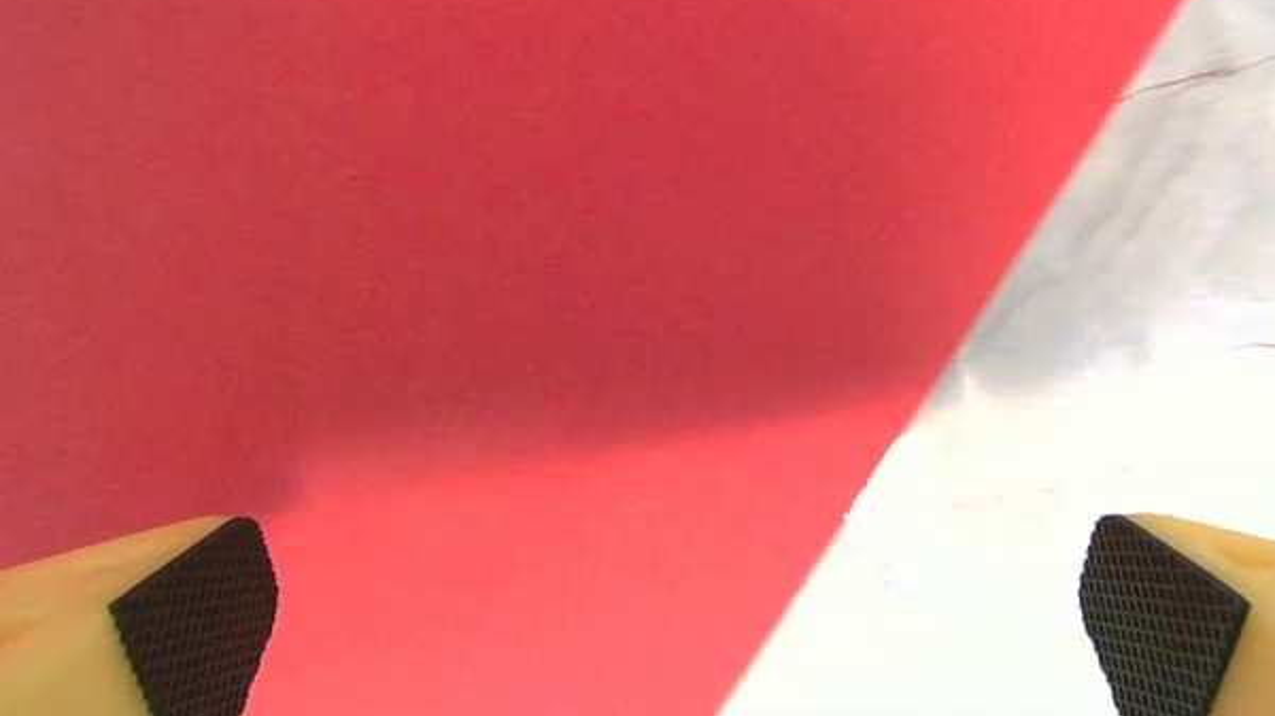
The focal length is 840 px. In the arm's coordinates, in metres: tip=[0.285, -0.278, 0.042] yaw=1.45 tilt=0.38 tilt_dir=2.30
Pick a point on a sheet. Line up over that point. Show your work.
Sheet: pixel (532, 113)
Spot straight below the gripper: (631, 472)
Error right in the picture ≈ -0.012 m
Error up in the picture ≈ 0.049 m
Picture right, in the arm's axes = (cos(yaw), sin(yaw)) = (cos(1.45), sin(1.45)) = (0.121, 0.993)
Picture up, in the arm's axes = (-sin(yaw), cos(yaw)) = (-0.993, 0.121)
Move = error right × picture right + error up × picture up = -0.012 × (0.121, 0.993) + 0.049 × (-0.993, 0.121) = (-0.050, -0.006) m
New position = tip + move = (0.285, -0.278) + (-0.050, -0.006) = (0.235, -0.284) m
Length of the move = √((-0.050)² + (-0.006)²) = 0.050 m
Lined up before moving (within 0.02 m)? 0.050 ≥ 0.02, so no
